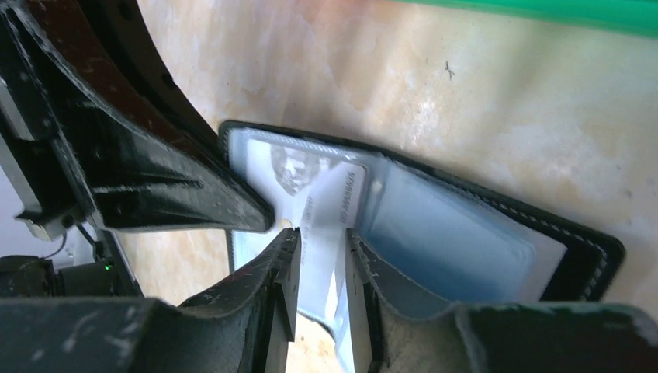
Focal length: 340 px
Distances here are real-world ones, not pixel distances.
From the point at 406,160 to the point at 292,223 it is 0.061 m.
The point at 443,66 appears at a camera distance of 0.126 m.
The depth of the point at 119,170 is 0.155 m.
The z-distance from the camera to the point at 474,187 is 0.119 m.
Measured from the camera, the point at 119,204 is 0.160 m away.
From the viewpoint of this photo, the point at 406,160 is 0.137 m away.
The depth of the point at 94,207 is 0.151 m.
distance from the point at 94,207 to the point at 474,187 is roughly 0.162 m
